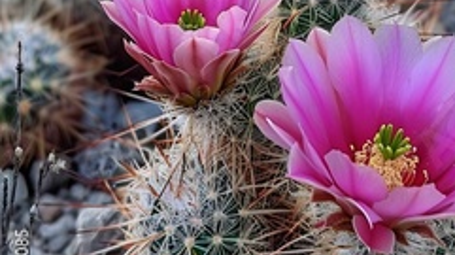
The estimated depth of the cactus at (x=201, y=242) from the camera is 58.3 cm.
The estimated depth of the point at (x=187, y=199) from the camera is 59.2 cm.
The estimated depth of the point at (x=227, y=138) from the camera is 58.2 cm.
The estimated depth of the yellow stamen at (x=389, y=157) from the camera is 50.5 cm.
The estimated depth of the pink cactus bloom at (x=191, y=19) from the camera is 54.6 cm.
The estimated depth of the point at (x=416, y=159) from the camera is 51.4 cm.
